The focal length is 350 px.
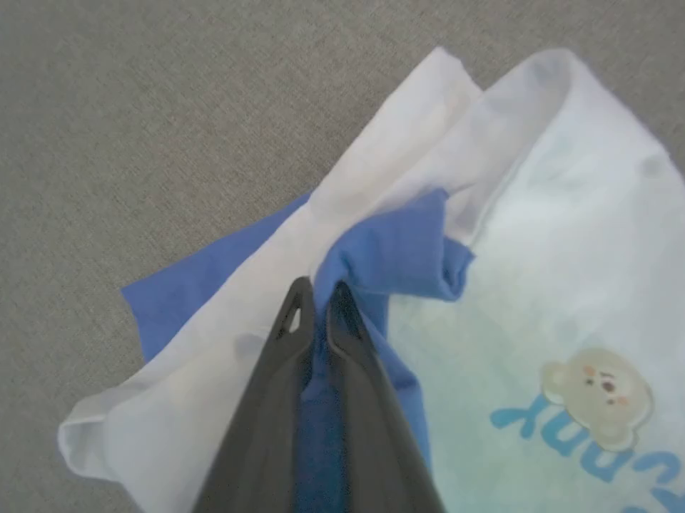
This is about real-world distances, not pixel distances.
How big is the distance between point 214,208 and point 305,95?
0.209 ft

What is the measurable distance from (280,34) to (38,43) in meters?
0.136

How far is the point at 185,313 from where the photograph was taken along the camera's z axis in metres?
0.142

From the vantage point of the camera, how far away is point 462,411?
0.424ft

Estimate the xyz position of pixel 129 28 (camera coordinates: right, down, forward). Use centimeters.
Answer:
(-10.7, -11.6, 16.4)

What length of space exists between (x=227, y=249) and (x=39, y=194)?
0.104 metres

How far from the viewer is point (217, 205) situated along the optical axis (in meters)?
0.148

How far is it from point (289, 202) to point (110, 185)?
0.087 meters

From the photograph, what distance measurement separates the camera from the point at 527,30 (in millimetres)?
158

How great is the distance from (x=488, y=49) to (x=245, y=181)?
119 mm

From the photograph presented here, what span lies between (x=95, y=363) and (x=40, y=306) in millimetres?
41

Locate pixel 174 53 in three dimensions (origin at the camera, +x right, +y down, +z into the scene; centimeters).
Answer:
(-8.1, -9.8, 16.0)

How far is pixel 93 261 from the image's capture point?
149 millimetres

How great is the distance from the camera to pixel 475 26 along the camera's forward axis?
0.158 m

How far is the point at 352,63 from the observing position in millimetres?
156

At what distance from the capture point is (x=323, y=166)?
5.84 inches

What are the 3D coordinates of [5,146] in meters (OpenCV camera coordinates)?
(-0.175, -0.058, 0.161)

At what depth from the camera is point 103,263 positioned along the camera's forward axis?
14.9 centimetres
